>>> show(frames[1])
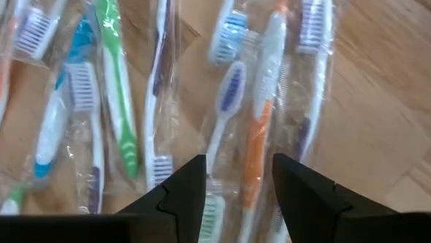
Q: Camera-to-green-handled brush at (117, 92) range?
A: 0.142 m
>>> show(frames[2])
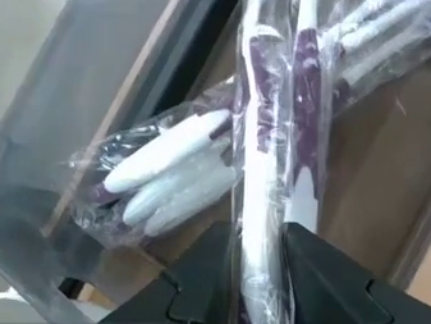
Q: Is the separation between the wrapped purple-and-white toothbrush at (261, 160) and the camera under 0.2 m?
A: Yes
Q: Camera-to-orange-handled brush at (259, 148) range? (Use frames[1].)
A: 0.128 m
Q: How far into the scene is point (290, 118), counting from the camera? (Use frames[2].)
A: 0.119 m
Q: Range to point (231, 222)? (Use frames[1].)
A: 0.130 m
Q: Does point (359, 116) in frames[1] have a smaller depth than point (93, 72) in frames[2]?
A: Yes
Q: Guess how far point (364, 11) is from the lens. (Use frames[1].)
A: 0.121 m
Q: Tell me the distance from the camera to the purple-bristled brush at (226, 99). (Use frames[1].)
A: 0.131 m
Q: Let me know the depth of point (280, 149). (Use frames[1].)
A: 0.127 m
